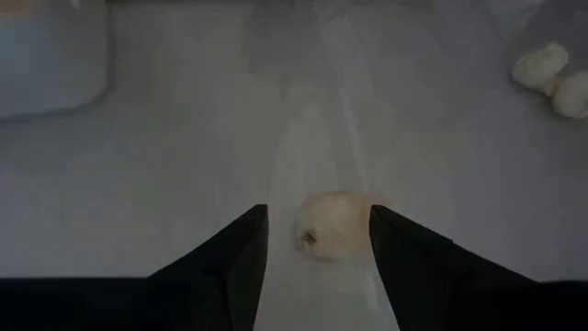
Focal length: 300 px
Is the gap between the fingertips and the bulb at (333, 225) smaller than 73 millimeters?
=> no
